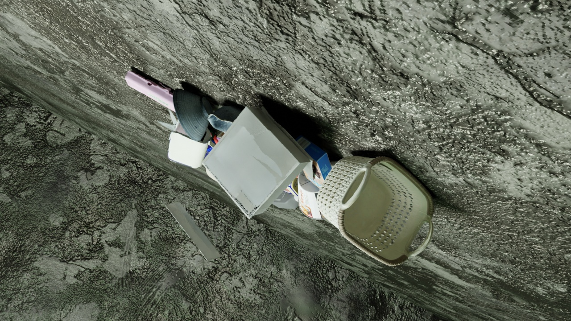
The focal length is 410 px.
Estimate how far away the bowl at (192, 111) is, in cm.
99.8
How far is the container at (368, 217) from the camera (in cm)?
86.1
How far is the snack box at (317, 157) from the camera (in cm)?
95.1
